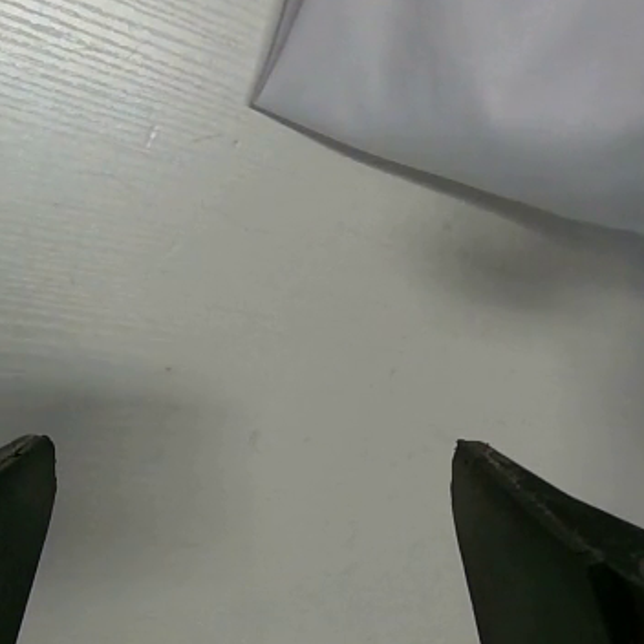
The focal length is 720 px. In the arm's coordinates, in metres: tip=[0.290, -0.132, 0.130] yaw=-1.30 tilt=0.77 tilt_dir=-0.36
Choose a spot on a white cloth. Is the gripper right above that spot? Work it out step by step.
White cloth: at (538, 66)
Spot straight below the gripper: (91, 337)
Gap right in the image ~ 0.153 m
Gap up in the image ~ 0.090 m
Image right, in the arm's axes = (cos(yaw), sin(yaw)) = (cos(-1.30), sin(-1.30)) = (0.267, -0.964)
Image up, in the arm's axes = (-sin(yaw), cos(yaw)) = (0.964, 0.267)
Move = gap right * image right + gap up * image up = 0.153 * (0.267, -0.964) + 0.090 * (0.964, 0.267) = (0.128, -0.123) m
Target = tip + move = (0.290, -0.132) + (0.128, -0.123) = (0.418, -0.255) m
Length of the move = sqrt(0.128**2 + (-0.123)**2) = 0.178 m
Lined up (within 0.02 m)? 0.178 >= 0.02, so no
